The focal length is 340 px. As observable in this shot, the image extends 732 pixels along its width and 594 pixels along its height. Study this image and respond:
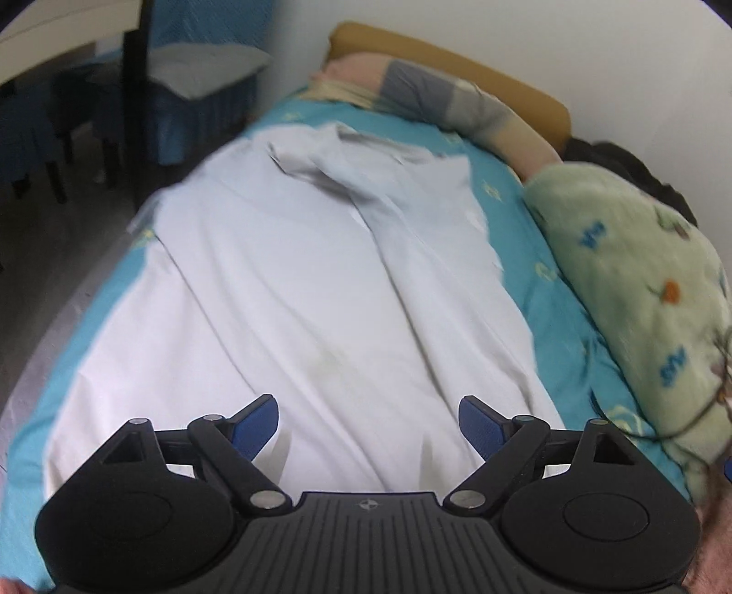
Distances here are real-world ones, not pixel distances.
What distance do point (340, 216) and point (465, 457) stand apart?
0.913 ft

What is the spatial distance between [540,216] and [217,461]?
61.4 cm

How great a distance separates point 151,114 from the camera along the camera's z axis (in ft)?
1.94

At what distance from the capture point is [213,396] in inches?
8.61

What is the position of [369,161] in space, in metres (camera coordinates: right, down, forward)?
(0.000, -0.237, 0.481)

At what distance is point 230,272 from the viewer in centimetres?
28.2

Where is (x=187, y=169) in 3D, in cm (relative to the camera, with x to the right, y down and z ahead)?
(-55.6, -45.4, 86.5)

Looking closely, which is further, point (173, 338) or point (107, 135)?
point (107, 135)

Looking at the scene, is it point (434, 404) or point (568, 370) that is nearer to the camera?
point (434, 404)

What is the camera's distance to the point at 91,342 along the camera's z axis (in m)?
0.22

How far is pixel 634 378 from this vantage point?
37.4 centimetres

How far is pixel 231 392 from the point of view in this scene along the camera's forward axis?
0.23 m

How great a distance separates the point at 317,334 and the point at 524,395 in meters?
0.20

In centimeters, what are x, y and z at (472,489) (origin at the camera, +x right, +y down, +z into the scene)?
(2.2, 3.6, 6.4)

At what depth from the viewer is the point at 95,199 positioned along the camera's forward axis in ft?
2.65

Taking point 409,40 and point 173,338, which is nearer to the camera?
point 173,338

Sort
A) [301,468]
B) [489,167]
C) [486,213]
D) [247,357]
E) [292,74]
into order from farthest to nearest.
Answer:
[292,74] → [489,167] → [486,213] → [247,357] → [301,468]

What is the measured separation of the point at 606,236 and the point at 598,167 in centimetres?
15.8

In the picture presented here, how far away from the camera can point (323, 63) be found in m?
0.95

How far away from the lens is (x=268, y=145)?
40.6 cm

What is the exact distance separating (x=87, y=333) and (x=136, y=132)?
665mm

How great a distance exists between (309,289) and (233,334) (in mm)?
80

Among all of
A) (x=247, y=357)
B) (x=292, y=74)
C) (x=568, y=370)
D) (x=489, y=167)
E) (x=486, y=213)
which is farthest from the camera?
(x=292, y=74)
